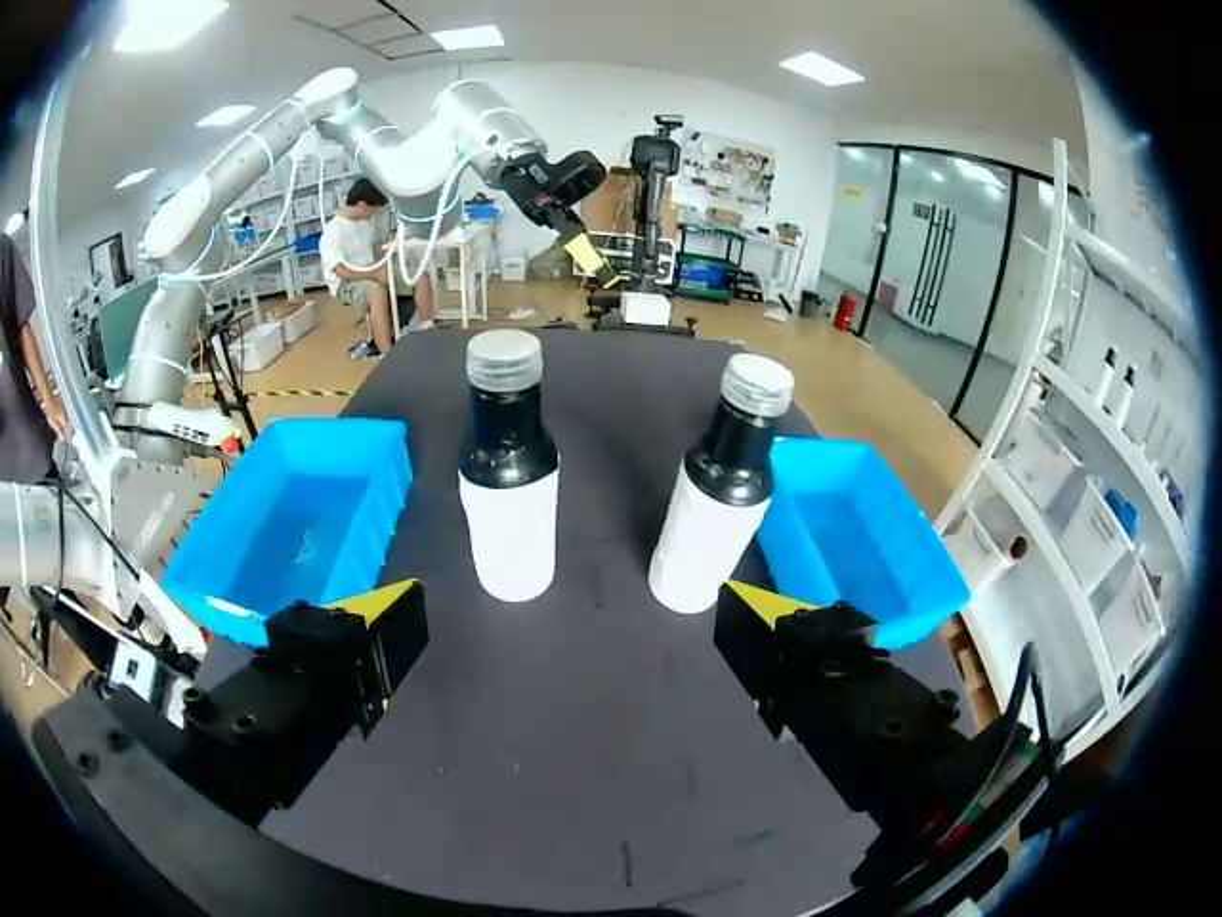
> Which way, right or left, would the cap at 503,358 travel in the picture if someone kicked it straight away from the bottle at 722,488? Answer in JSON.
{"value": "left"}
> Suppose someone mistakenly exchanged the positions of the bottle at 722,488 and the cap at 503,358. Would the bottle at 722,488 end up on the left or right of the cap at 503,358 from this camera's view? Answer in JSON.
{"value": "left"}
